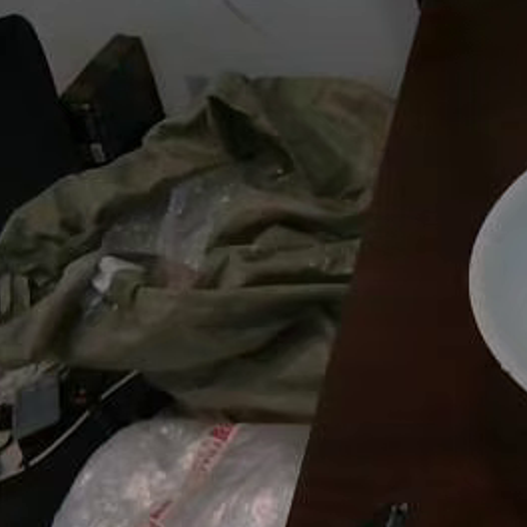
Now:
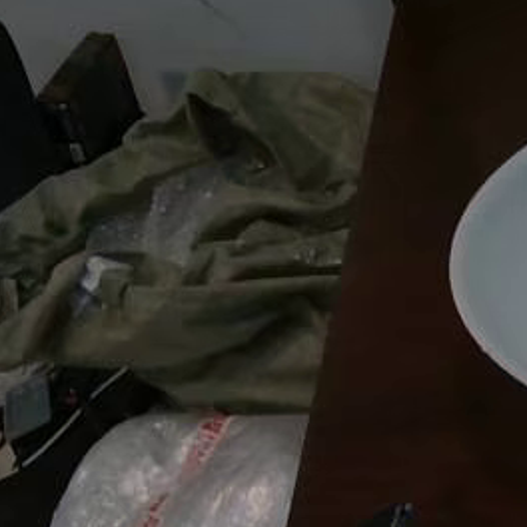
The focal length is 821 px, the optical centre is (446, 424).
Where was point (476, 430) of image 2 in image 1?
[489, 454]
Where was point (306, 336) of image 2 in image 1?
[319, 345]
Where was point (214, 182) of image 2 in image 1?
[232, 186]
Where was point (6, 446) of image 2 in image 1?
[14, 444]
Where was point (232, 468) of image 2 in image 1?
[237, 477]
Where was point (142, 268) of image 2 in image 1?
[155, 270]
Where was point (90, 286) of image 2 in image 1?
[102, 286]
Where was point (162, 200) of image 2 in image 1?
[179, 202]
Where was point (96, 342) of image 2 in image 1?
[106, 343]
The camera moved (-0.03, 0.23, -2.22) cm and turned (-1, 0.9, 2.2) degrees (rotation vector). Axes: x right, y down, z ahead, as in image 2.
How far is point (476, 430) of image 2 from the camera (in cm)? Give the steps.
In image 1: (489, 454)
Lens distortion: small
Corrected for the turn = (489, 454) rotated by (1, -0.9, -2.2) degrees = (477, 438)
Parallax in y = 438 − 430 = 8 px, too small to triangulate
Estimated depth ≈ 26.0 cm
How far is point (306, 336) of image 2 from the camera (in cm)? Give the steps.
In image 1: (319, 345)
Lens distortion: small
Corrected for the turn = (319, 345) rotated by (1, -0.9, -2.2) degrees = (302, 335)
Parallax in x = 302 − 306 = -4 px, too small to triangulate
Estimated depth ≈ 86.9 cm
